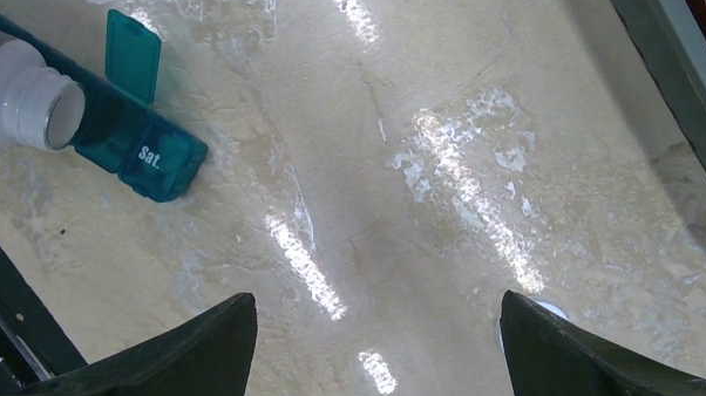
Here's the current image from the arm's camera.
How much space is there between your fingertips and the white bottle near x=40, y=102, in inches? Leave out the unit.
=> 7
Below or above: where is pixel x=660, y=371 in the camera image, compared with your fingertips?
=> below
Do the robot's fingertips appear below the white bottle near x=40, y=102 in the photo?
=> yes
